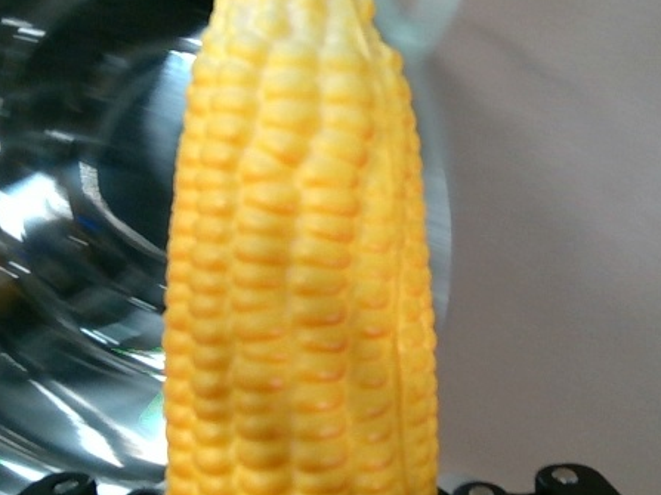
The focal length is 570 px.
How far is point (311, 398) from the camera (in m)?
0.083
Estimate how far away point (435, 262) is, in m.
0.310
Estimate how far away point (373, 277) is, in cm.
8.5
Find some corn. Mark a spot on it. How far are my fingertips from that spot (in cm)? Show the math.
Where the fingertips would meet: at (328, 439), depth ≈ 16.4 cm
Corn: at (300, 392), depth ≈ 8.3 cm
Forward = object depth - fingertip depth = 8.3 - 16.4 = -8.1 cm
Right of the fingertips ≈ 0.1 cm
Down from the fingertips ≈ -3.6 cm
Straight-line distance = √(forward² + right² + down²) = √((-8.1)² + 0.1² + (-3.6)²) = 8.9 cm
